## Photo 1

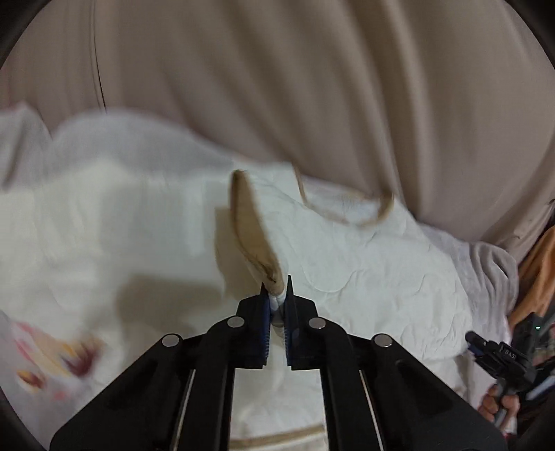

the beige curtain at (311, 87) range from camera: 9 inches
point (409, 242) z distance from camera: 12 inches
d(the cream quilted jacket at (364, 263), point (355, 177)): 6 inches
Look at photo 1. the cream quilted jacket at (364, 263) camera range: 10 inches
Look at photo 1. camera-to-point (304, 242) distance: 10 inches
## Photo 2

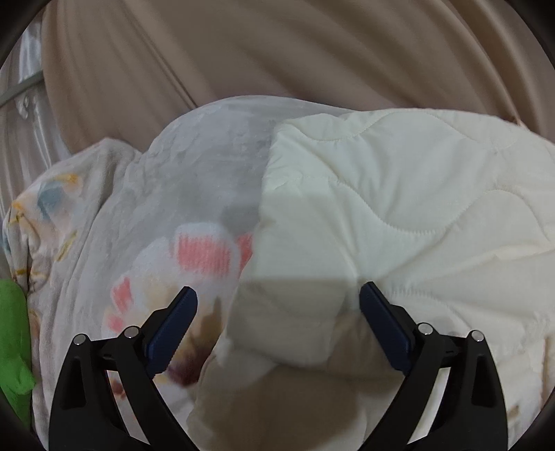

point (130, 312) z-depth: 6 inches
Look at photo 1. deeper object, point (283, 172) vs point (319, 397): point (283, 172)
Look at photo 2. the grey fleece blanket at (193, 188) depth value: 9 inches
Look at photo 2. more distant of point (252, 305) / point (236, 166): point (236, 166)
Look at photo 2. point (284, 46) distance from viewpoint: 8 inches
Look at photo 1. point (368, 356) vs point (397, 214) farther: point (397, 214)
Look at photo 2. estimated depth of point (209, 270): 6 inches
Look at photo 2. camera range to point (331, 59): 8 inches
